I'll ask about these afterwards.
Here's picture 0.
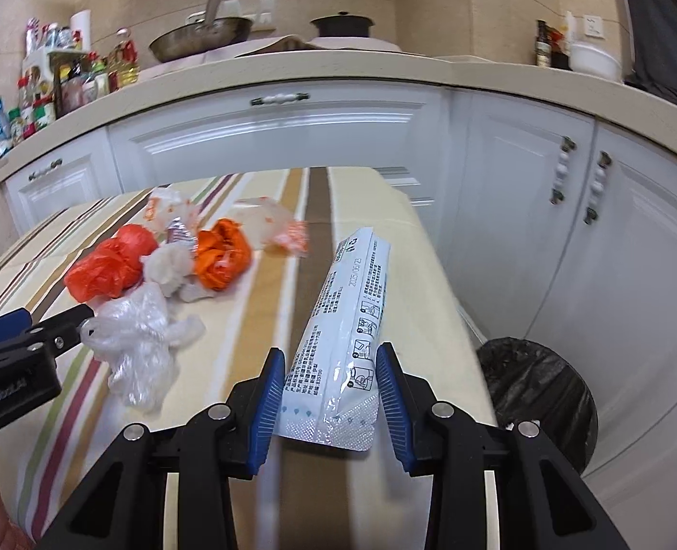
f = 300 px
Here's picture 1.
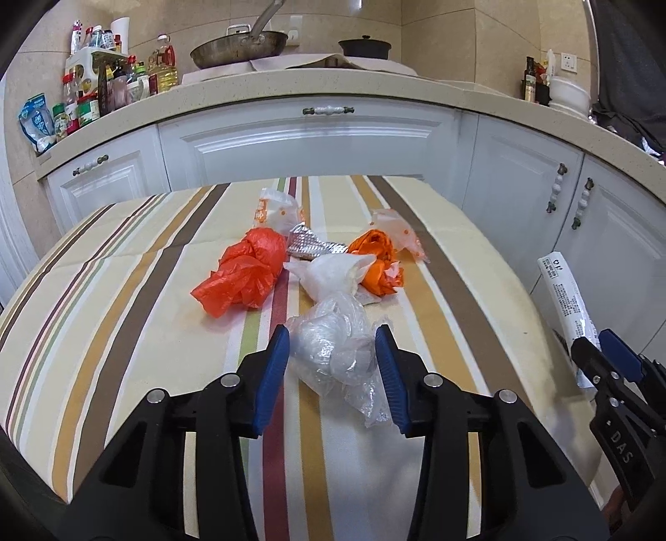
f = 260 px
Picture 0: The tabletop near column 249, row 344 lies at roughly sixteen centimetres from the camera.
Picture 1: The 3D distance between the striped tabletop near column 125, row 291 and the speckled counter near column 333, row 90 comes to fifty-four centimetres.
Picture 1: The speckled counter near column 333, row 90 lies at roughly forty-seven centimetres from the camera.
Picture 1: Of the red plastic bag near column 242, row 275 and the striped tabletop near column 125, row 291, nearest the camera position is the red plastic bag.
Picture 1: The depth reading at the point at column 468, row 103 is fifty-four centimetres.
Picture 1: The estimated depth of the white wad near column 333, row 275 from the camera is seventeen centimetres.
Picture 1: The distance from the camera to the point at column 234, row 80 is thirty-nine centimetres.
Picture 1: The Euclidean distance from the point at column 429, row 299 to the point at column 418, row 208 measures eighteen centimetres.
